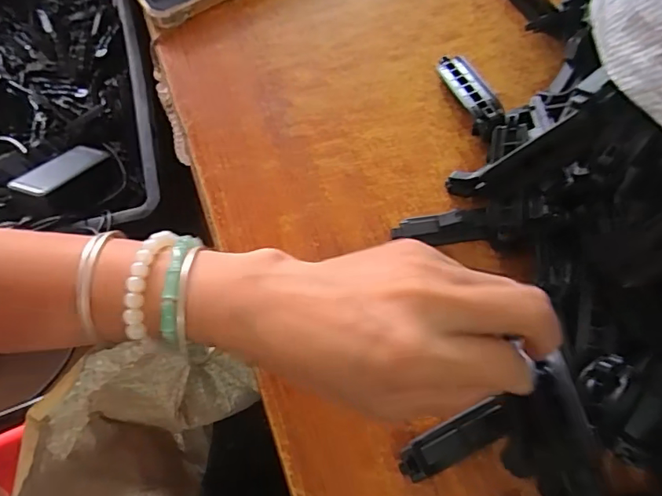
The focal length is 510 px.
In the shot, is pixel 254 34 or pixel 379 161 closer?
pixel 379 161

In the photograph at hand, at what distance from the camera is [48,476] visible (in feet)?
0.935

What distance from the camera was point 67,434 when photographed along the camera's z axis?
0.301m

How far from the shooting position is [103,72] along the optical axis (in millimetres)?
776

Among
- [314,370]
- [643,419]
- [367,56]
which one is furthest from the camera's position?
[367,56]

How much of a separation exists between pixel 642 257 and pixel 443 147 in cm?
13.6

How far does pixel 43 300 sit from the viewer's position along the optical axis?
248mm

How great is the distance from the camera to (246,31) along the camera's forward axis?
35.9cm

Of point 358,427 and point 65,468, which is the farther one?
point 65,468

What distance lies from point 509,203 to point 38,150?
0.652 m

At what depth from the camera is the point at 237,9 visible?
368 mm

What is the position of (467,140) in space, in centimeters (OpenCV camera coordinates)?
(8.6, -6.8, 31.9)

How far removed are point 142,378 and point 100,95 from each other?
57.0 centimetres

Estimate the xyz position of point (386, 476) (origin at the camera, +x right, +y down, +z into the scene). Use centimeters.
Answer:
(2.6, 10.8, 24.1)

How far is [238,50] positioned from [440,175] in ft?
0.543

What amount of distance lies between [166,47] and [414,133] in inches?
7.16

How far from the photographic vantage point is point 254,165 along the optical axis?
12.31 inches

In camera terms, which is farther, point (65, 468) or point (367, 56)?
point (367, 56)

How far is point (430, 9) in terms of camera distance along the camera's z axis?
0.365 m

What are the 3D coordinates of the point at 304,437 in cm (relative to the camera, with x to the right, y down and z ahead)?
(-1.3, 9.3, 24.9)

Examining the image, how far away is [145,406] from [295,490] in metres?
0.155

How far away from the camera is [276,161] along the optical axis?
12.33 inches

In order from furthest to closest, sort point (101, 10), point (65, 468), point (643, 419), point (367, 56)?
1. point (101, 10)
2. point (367, 56)
3. point (65, 468)
4. point (643, 419)
